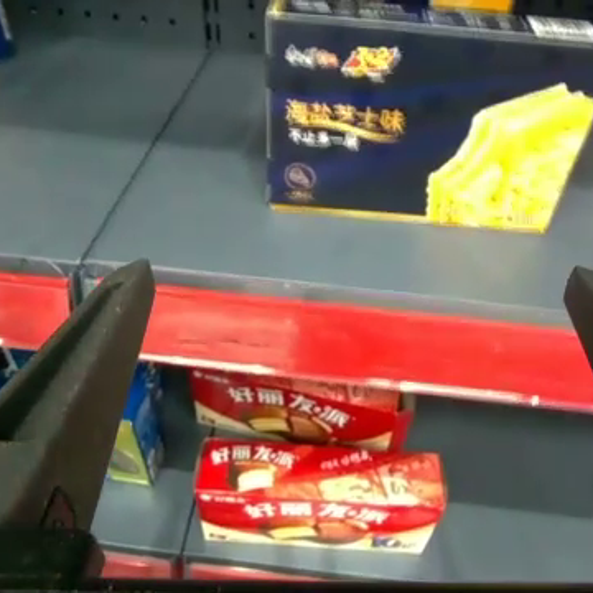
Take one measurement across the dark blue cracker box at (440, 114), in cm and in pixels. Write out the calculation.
True size ~ 16.6 cm
Opposite edges: (269, 100), (589, 128)
Apparent size = sqrt((589 - 269)**2 + (128 - 100)**2) = 321 px
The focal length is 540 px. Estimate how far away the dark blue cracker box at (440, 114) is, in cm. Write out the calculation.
Depth = focal length * true size / apparent size = 540 * 16.6 / 321 = 27.9 cm
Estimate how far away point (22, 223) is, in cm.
29.8
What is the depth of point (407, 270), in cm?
29.3
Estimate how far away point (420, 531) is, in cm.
56.3
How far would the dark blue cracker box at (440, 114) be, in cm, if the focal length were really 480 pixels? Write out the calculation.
Depth = focal length * true size / apparent size = 480 * 16.6 / 321 = 24.8 cm
